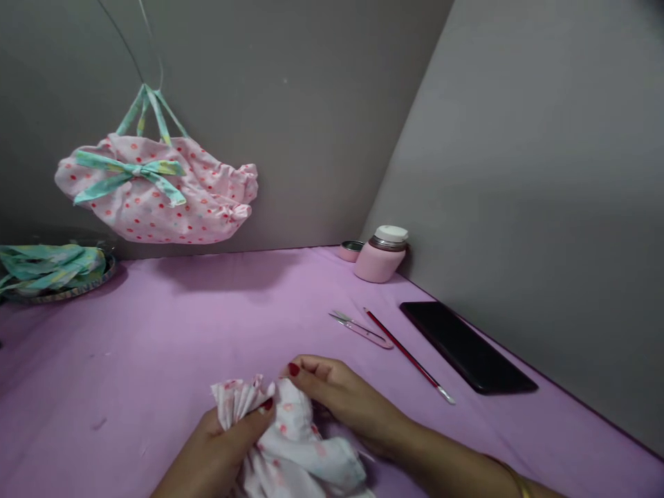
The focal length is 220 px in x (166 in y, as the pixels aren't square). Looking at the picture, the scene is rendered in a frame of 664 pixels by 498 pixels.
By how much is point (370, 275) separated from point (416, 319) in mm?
128

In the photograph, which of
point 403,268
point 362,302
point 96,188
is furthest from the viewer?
point 403,268

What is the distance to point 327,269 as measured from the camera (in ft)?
1.744

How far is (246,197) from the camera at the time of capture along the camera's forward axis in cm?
37.3

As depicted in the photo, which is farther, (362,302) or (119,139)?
(362,302)

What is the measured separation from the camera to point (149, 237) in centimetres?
26.7

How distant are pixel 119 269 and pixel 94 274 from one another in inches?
2.66

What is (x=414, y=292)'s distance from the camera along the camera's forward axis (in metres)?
0.505

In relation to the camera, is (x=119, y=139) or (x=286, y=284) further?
(x=286, y=284)

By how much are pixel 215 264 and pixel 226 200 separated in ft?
0.749

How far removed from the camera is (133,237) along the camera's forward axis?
10.27 inches

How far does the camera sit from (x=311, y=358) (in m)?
0.243

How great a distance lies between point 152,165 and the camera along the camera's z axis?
213 millimetres

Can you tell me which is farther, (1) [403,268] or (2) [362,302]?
(1) [403,268]

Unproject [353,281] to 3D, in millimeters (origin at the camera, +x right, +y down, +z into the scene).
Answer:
(42, 92, 504)

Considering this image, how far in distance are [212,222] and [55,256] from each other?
1.005 ft

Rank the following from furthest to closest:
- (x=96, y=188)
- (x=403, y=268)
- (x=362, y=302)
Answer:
1. (x=403, y=268)
2. (x=362, y=302)
3. (x=96, y=188)

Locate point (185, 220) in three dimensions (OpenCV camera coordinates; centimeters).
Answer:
(-21.0, -5.7, 26.9)

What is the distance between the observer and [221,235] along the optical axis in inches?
12.36

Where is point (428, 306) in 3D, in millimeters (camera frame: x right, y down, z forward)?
(164, 139, 468)

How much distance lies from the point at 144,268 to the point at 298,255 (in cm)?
37.7

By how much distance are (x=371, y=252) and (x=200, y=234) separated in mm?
337

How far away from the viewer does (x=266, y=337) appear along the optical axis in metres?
0.311
